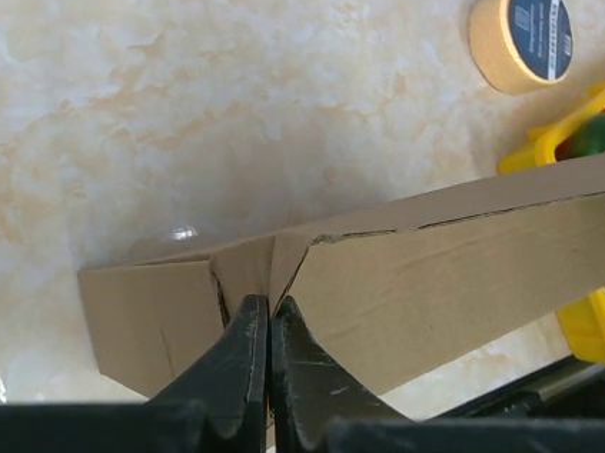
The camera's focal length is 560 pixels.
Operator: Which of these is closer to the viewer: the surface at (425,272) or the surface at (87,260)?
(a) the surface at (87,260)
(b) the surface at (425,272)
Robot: (b)
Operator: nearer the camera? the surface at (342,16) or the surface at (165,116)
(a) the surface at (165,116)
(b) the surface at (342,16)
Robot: (a)
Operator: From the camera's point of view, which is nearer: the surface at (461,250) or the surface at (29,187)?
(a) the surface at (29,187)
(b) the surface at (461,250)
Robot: (b)
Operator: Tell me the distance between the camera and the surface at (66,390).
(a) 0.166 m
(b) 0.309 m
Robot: (b)
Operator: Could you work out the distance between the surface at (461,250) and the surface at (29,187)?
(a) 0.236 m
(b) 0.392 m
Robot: (a)
